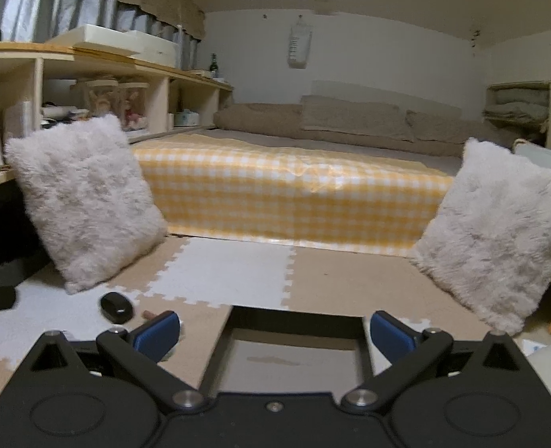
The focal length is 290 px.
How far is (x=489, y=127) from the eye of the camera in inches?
68.93

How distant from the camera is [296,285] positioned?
24.16 inches

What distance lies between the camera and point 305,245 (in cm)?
79.6

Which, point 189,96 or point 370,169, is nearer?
point 370,169

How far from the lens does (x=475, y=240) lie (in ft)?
1.716

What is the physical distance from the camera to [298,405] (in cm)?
5.2

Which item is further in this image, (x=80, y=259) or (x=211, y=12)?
(x=211, y=12)

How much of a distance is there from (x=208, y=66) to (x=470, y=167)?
2003 mm

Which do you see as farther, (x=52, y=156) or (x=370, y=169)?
(x=370, y=169)

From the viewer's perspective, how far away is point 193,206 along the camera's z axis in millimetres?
787

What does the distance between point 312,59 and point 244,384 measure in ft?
6.924

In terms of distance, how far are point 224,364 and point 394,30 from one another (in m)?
2.313

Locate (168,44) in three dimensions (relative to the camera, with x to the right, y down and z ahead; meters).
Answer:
(-0.445, -0.758, 1.025)

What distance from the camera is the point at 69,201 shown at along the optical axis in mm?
499

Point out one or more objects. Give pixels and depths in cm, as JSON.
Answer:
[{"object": "yellow checked cover", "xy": [291, 198], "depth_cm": 72.8}, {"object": "black case", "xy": [116, 307], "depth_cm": 45.5}]

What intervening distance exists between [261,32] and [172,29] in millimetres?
675

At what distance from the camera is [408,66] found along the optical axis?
1812mm

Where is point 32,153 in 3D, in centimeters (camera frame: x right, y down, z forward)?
(-49.3, -15.3, 44.1)
